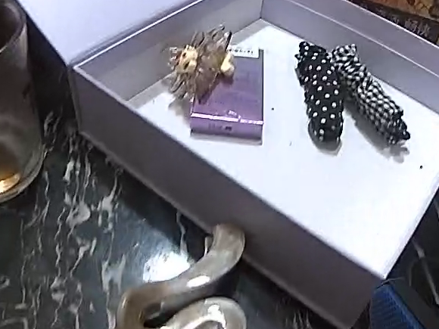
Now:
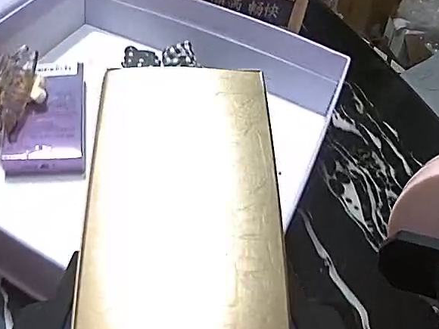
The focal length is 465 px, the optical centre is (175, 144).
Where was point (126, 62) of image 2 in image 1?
[302, 54]
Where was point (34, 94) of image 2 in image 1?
[224, 68]
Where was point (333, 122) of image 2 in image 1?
out of view
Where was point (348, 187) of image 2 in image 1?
out of view
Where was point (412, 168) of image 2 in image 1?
out of view
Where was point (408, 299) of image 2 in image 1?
out of view
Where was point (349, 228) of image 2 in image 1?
out of view
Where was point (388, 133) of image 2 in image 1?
out of view
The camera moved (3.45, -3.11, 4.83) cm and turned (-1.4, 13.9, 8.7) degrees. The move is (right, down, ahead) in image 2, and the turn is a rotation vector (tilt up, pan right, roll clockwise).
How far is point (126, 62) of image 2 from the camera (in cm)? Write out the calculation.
Match in image 1: (302, 54)
Lens distortion: too large to triangulate
Estimated depth ~ 31.8 cm
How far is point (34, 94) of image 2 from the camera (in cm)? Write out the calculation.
Match in image 1: (224, 68)
Lens distortion: too large to triangulate
Estimated depth ~ 28.5 cm
